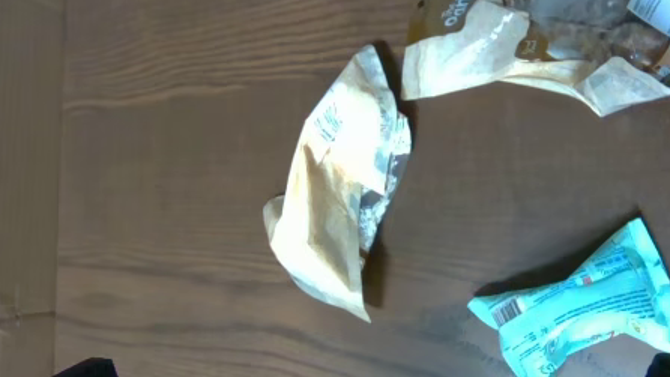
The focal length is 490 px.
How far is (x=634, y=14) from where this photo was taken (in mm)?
303

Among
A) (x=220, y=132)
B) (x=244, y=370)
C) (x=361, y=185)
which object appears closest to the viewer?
(x=361, y=185)

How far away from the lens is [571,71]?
0.34m

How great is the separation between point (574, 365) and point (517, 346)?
54 millimetres

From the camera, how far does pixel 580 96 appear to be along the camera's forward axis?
1.114 feet

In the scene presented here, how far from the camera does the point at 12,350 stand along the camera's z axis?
58.1 centimetres

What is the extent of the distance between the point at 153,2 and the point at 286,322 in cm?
38.7

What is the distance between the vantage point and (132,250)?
0.56 metres

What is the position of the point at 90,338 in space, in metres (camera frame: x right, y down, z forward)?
(-0.291, 0.180, 0.580)

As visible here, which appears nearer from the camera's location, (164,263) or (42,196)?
(164,263)

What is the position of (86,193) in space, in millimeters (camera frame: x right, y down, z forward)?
(-302, 6, 601)

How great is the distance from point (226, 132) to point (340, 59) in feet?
0.46

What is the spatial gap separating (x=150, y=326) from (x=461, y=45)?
16.82 inches

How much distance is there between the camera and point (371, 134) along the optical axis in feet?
1.25

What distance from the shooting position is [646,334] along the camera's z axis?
28.4cm

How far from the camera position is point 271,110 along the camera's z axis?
475 mm

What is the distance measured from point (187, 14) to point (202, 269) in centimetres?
27.4

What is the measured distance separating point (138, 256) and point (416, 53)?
1.230 feet

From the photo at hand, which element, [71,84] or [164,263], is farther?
[71,84]

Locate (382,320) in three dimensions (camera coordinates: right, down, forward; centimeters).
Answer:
(4.0, 11.1, 40.3)

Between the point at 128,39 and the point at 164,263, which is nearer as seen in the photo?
the point at 164,263

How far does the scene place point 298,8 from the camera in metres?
0.47

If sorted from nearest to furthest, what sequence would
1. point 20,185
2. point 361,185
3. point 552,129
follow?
1. point 552,129
2. point 361,185
3. point 20,185
